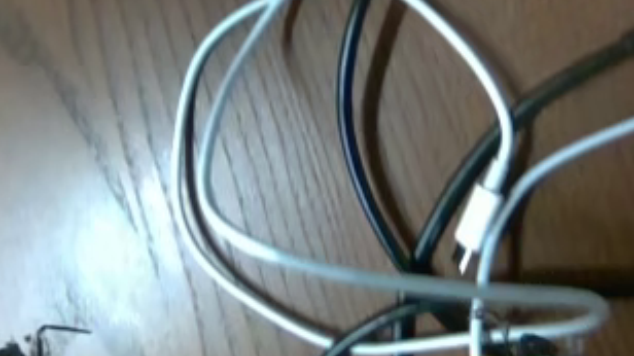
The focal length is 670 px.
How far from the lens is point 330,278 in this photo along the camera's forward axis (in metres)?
0.207

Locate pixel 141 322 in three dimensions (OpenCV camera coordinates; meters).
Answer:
(-0.060, 0.049, 0.225)

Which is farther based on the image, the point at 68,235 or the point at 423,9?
the point at 68,235

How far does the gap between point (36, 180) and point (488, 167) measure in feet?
0.500

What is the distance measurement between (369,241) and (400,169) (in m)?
0.024

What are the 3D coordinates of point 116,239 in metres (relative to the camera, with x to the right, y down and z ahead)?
(-0.069, 0.021, 0.224)

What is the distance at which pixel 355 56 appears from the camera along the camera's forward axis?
0.642 ft

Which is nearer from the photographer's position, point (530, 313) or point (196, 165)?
point (530, 313)

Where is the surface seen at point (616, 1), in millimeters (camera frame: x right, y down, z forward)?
(78, -46, 182)

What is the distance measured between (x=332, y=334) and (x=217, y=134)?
7.2cm

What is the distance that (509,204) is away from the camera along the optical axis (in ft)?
0.625

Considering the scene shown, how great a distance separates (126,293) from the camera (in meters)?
0.225

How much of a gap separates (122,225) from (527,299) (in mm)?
130

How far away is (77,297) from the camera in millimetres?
230

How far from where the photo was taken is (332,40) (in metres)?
0.200

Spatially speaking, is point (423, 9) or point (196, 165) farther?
point (196, 165)

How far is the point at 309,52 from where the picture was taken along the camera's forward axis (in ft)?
0.664

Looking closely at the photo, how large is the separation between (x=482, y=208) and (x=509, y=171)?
0.013 m

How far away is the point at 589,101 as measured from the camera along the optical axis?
18.6 centimetres

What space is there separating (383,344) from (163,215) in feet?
0.268

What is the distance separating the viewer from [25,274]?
0.770ft
